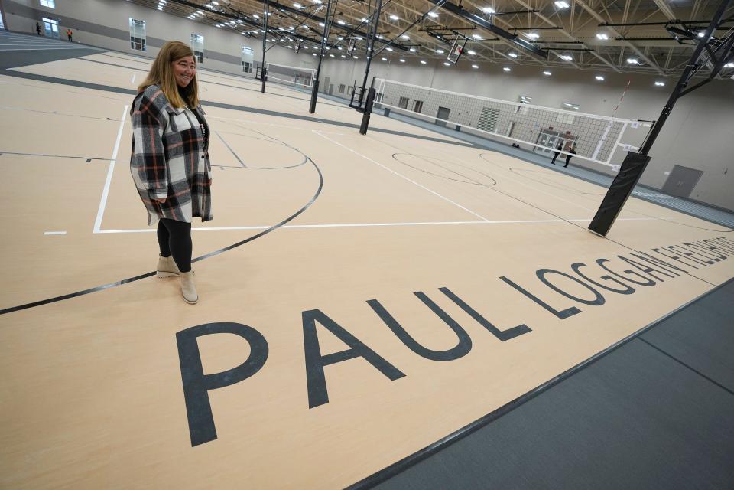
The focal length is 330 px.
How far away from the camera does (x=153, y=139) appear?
1946mm

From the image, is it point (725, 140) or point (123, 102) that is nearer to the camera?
point (123, 102)

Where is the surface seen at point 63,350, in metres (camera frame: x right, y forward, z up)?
(-1.74, 1.89, -0.60)

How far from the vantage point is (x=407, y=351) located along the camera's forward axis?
7.93 ft

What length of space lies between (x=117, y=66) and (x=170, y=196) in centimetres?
2495

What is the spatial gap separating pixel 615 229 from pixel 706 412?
5.91m

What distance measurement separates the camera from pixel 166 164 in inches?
80.9

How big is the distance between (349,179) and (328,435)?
17.9 feet

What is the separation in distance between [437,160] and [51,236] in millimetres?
10152

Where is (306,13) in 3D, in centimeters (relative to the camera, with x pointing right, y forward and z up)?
(-531, 2919, 2047)

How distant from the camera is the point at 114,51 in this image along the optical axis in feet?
121

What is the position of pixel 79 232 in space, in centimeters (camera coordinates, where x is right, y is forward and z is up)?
(-268, 307, 12)

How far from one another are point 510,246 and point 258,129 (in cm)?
808

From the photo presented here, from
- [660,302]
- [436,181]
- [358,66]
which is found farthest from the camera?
[358,66]

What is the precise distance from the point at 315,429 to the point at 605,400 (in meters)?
2.08

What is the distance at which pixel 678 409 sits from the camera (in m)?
2.45

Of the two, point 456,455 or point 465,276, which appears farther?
point 465,276

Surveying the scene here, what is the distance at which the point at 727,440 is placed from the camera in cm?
226

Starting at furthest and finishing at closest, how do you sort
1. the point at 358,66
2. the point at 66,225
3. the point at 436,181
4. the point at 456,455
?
1. the point at 358,66
2. the point at 436,181
3. the point at 66,225
4. the point at 456,455

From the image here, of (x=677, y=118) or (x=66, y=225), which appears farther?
(x=677, y=118)

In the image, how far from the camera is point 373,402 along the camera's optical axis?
1.96m

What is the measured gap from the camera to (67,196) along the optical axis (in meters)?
3.66

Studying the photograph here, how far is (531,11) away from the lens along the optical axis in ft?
55.1
